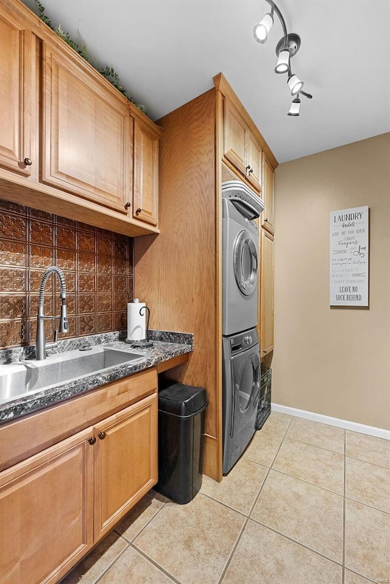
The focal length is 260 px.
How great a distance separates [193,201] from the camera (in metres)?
1.78

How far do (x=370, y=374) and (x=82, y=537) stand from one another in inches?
97.6

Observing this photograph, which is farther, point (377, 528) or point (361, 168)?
point (361, 168)

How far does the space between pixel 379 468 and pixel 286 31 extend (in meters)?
2.83

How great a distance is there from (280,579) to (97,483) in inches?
36.2

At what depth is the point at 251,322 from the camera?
2.09 meters

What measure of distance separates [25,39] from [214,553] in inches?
101

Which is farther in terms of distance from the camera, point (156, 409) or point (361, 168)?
point (361, 168)

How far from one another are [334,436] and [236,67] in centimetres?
297

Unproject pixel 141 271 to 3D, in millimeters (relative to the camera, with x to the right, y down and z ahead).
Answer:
(-433, -163, 2092)

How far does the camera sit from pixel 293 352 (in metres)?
2.75

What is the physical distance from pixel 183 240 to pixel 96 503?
1520mm

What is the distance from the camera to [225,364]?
67.9 inches

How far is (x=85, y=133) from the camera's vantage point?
1.43m

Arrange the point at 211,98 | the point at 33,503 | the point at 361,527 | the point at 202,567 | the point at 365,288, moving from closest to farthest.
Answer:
the point at 33,503, the point at 202,567, the point at 361,527, the point at 211,98, the point at 365,288

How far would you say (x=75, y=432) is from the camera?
3.48ft

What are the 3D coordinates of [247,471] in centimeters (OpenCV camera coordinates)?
(37, 129, 185)

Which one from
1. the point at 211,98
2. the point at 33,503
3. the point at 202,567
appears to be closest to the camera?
the point at 33,503

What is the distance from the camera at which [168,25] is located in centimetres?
134

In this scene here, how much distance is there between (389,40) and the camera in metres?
1.44

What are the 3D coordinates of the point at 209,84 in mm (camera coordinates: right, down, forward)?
(94, -1369, 1698)

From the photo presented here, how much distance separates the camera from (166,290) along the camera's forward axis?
192cm
